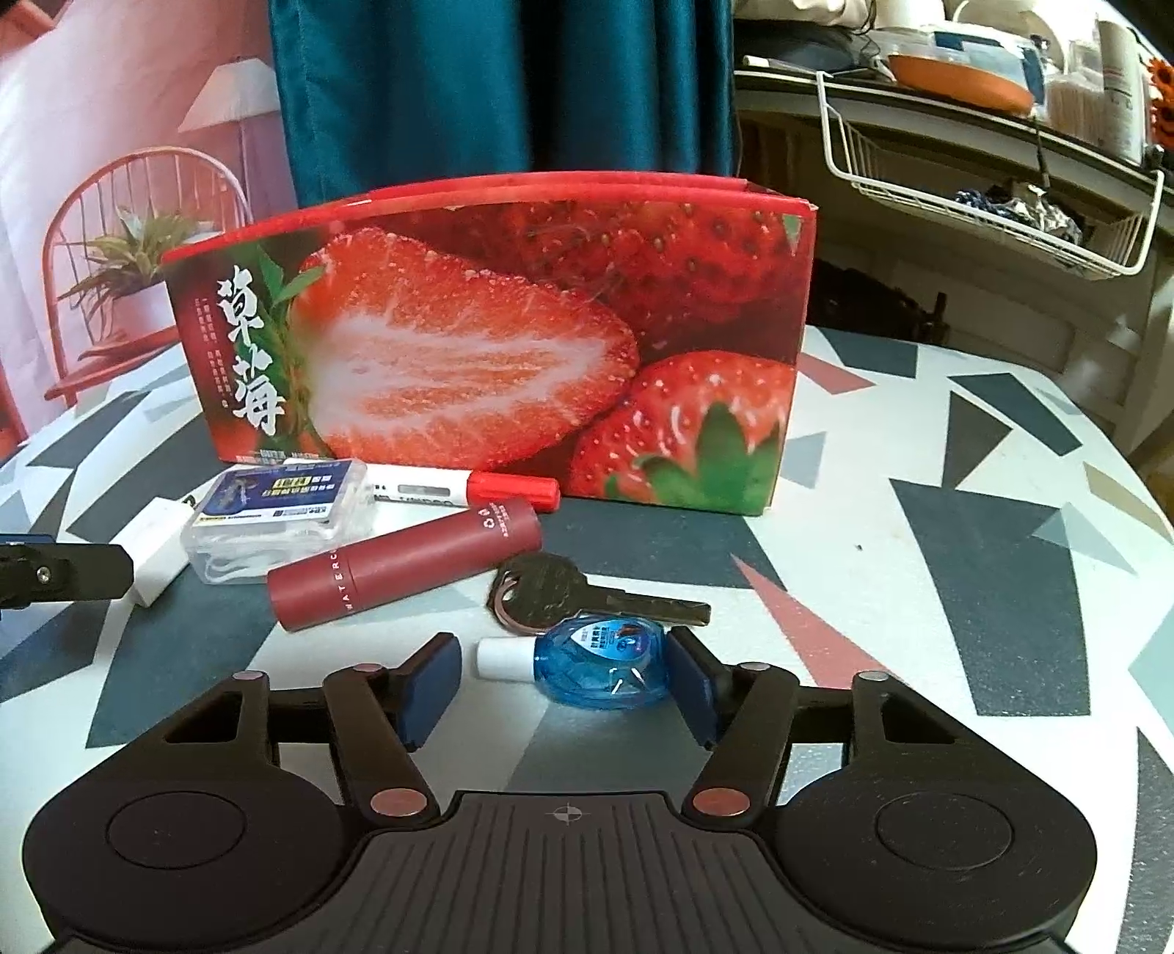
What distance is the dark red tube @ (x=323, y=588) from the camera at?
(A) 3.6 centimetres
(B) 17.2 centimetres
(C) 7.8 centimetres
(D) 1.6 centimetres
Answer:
(B) 17.2 centimetres
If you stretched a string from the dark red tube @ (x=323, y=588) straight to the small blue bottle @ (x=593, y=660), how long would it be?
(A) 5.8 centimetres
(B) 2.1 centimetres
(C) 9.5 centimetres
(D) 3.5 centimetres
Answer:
(C) 9.5 centimetres
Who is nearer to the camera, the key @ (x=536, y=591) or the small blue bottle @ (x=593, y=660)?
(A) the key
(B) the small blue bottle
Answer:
(B) the small blue bottle
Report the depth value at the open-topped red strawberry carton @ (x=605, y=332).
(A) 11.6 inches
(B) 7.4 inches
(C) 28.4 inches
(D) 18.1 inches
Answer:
(B) 7.4 inches
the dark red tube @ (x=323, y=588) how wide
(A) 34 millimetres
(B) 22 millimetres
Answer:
(B) 22 millimetres
